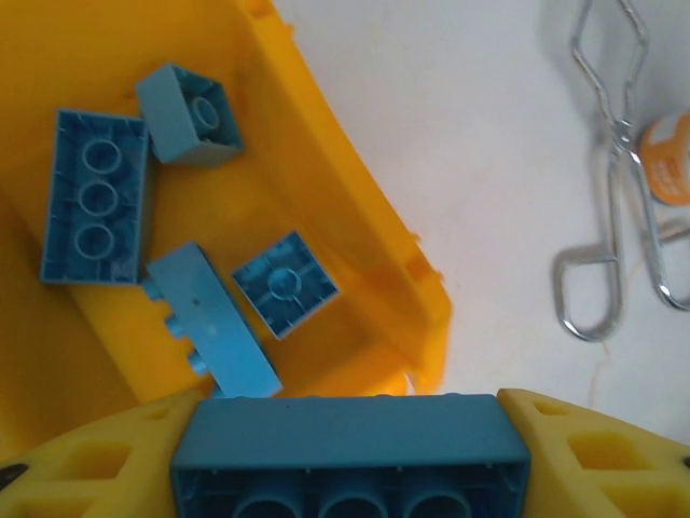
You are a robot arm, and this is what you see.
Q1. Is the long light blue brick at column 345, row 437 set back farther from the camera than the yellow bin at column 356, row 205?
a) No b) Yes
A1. a)

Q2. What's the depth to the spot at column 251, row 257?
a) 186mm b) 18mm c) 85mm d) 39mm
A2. a)

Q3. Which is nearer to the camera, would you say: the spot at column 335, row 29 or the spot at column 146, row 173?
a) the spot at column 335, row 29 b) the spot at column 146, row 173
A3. b)

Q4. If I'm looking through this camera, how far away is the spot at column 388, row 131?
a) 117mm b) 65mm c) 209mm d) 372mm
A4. c)

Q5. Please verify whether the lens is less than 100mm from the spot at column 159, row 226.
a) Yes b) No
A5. b)

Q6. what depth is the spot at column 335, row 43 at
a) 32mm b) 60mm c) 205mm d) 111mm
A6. c)

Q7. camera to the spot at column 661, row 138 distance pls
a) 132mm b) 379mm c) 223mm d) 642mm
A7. c)

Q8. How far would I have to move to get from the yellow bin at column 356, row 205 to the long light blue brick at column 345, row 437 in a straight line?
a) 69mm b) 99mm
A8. a)

